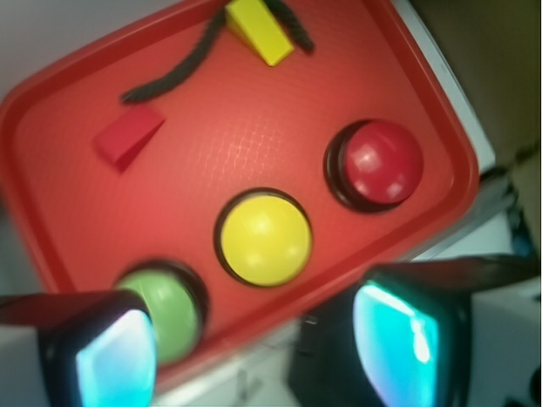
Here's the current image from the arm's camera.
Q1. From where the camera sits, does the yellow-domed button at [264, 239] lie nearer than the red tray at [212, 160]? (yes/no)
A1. Yes

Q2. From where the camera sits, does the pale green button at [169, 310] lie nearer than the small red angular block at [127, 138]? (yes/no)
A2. Yes

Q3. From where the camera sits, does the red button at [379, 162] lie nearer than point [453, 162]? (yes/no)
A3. Yes

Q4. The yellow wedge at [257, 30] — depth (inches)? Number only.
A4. 10.0

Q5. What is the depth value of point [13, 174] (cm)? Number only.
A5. 24.1

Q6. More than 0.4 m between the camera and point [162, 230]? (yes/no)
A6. No

